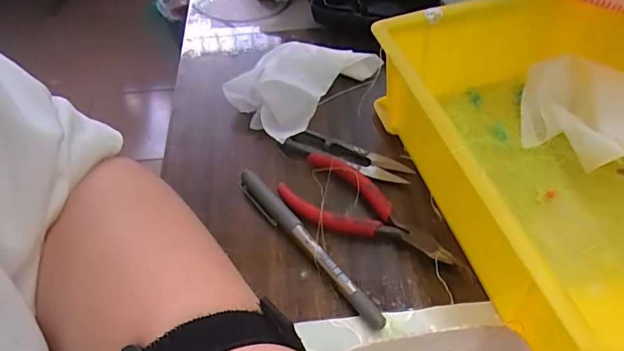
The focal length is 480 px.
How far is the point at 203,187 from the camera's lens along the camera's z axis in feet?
1.12

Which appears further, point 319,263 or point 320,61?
point 320,61

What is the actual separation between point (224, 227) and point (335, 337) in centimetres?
10.0

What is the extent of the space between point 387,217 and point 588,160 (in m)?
0.13

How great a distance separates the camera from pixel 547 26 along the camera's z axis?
0.35 metres

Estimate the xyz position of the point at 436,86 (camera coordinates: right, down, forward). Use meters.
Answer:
(0.099, -0.070, 0.381)

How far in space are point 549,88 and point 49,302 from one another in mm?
343

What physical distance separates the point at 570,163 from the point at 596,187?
21 millimetres

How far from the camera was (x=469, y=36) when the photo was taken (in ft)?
1.12

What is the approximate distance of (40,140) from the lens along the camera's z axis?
20.3 cm

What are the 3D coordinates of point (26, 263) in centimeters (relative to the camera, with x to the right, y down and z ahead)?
(-12.3, 3.8, 20.5)

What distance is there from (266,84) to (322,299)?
0.538ft

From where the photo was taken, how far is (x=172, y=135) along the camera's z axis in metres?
0.39

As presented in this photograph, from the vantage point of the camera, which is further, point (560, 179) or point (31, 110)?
point (560, 179)

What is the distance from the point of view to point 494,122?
0.34 metres

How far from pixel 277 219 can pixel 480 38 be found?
196 mm

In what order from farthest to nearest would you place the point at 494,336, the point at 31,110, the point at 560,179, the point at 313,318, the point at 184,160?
the point at 184,160, the point at 560,179, the point at 313,318, the point at 494,336, the point at 31,110

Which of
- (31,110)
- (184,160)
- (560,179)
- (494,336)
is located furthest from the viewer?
(184,160)

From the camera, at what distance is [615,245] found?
28.2 centimetres

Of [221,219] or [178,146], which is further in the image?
[178,146]

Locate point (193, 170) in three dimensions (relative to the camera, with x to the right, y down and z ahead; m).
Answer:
(-0.088, -0.004, 0.357)

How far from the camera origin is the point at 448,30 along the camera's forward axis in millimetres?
333

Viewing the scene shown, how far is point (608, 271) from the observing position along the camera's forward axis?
0.889 ft
